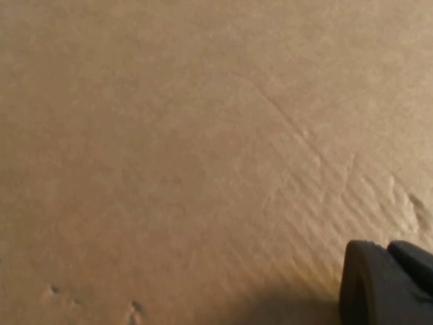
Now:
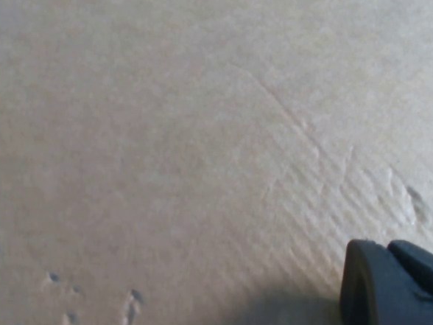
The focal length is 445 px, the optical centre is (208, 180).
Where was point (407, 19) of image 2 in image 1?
[408, 26]
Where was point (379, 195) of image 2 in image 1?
[381, 203]
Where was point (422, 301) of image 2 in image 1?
on the gripper
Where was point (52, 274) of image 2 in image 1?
[53, 286]
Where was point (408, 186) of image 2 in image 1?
[410, 194]
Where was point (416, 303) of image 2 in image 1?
on the gripper
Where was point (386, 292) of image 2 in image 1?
on the gripper
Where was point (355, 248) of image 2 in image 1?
on the gripper
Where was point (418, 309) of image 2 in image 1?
on the gripper
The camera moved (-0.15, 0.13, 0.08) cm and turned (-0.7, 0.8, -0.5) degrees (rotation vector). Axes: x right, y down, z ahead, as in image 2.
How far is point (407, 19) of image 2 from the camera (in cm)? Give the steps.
Match in image 1: (408, 26)
Lens distortion: small
Corrected for the turn = (408, 26) rotated by (0.7, -0.8, 0.5) degrees = (403, 23)
Shift in x = 403 - 407 = -4 px, too small to triangulate
Estimated depth ~ 18.9 cm
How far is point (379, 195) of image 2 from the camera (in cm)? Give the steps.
Match in image 1: (381, 203)
Lens distortion: small
Corrected for the turn = (381, 203) rotated by (0.7, -0.8, 0.5) degrees = (374, 199)
Shift in x = 374 - 379 = -5 px, too small to triangulate
Estimated depth ~ 14.2 cm
